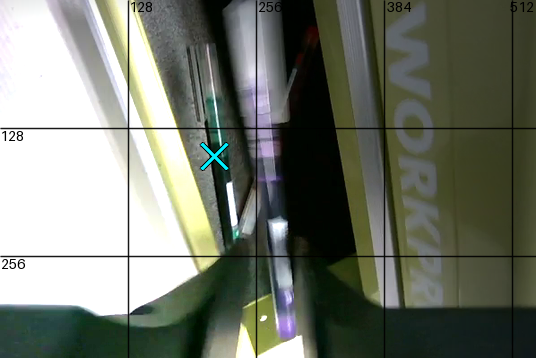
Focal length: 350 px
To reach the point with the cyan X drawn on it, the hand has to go left.
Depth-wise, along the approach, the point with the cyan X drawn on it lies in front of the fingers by 89 mm.
